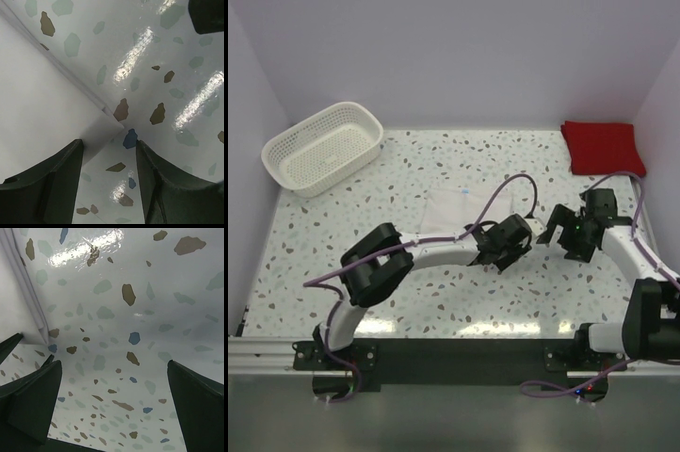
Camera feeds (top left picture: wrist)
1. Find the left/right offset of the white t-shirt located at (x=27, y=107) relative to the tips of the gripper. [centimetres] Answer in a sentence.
To line the gripper up with the white t-shirt located at (x=27, y=107), it needs to move 6.8 centimeters left.
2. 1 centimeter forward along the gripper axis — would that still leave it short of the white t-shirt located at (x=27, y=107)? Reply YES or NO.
YES
